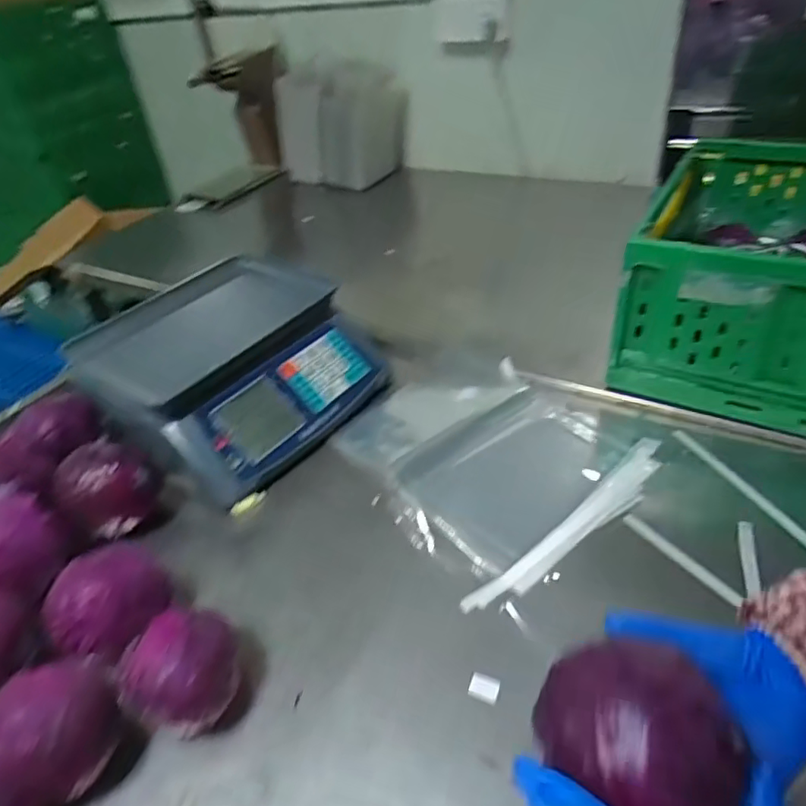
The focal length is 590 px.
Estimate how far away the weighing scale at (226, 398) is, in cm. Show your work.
Opposite edges: (140, 438), (332, 283)
Actual size: about 35.7 cm
Size in pixels = sqrt((332 - 140)^2 + (438 - 283)^2) = 247 px
Depth = focal length * actual size / size in pixels = 590 * 35.7 / 247 = 85.3 cm
